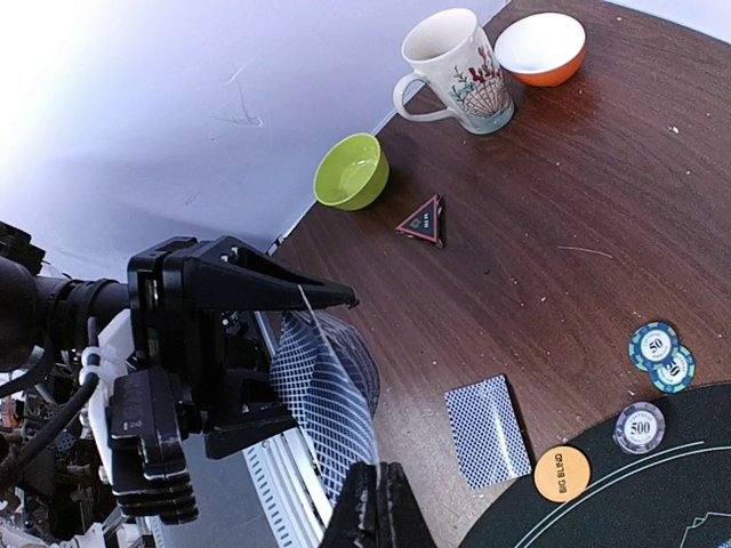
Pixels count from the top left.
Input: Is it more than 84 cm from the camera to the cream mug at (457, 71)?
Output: No.
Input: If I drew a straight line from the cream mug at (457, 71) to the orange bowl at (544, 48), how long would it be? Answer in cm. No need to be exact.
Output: 16
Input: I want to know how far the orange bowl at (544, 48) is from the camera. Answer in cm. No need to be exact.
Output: 41
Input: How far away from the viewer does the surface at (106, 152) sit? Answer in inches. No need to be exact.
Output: 18
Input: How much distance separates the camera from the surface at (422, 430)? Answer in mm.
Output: 364
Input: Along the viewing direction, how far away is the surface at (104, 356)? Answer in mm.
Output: 114
